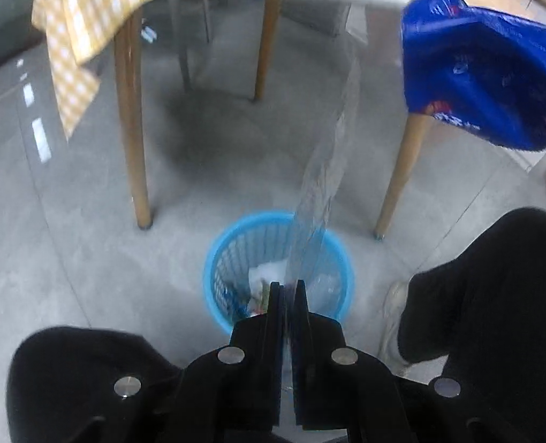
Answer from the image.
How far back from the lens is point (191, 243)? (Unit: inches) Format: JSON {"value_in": 33.8}
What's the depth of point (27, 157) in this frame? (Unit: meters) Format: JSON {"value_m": 0.967}
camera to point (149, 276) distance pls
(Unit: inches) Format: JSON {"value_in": 31.5}
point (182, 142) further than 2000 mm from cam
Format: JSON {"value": false}
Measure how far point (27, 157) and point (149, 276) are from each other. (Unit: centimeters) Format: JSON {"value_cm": 73.1}
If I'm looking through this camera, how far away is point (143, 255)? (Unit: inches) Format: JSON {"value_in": 32.6}
